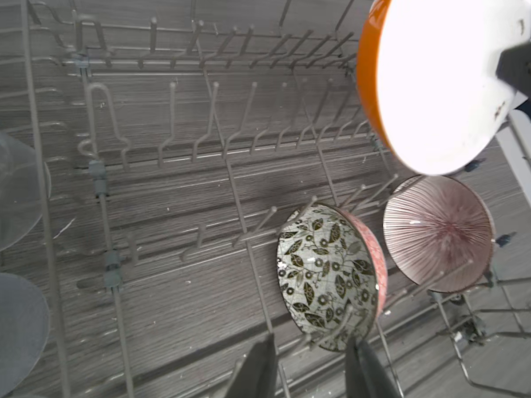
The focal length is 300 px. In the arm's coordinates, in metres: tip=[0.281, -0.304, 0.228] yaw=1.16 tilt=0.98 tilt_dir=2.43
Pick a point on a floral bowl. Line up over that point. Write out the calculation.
Floral bowl: pixel (331, 266)
Spot straight below the gripper: (213, 351)
Error right in the image ≈ 0.105 m
Error up in the image ≈ 0.073 m
Image right, in the arm's axes = (cos(yaw), sin(yaw)) = (cos(1.16), sin(1.16)) = (0.399, 0.917)
Image up, in the arm's axes = (-sin(yaw), cos(yaw)) = (-0.917, 0.399)
Move = error right × image right + error up × image up = 0.105 × (0.399, 0.917) + 0.073 × (-0.917, 0.399) = (-0.025, 0.125) m
Goal = tip + move = (0.281, -0.304) + (-0.025, 0.125) = (0.256, -0.179) m
Distance to move = √((-0.025)² + 0.125²) = 0.127 m
Lined up already (within 0.02 m)? 0.127 ≥ 0.02, so no
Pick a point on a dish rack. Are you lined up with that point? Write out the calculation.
Dish rack: pixel (172, 153)
Spot straight below the gripper: (213, 351)
Error right in the image ≈ -0.066 m
Error up in the image ≈ 0.176 m
Image right, in the arm's axes = (cos(yaw), sin(yaw)) = (cos(1.16), sin(1.16)) = (0.399, 0.917)
Image up, in the arm's axes = (-sin(yaw), cos(yaw)) = (-0.917, 0.399)
Move = error right × image right + error up × image up = -0.066 × (0.399, 0.917) + 0.176 × (-0.917, 0.399) = (-0.188, 0.010) m
Goal = tip + move = (0.281, -0.304) + (-0.188, 0.010) = (0.093, -0.294) m
Distance to move = √((-0.188)² + 0.010²) = 0.188 m
Lined up (within 0.02 m)? 0.188 ≥ 0.02, so no
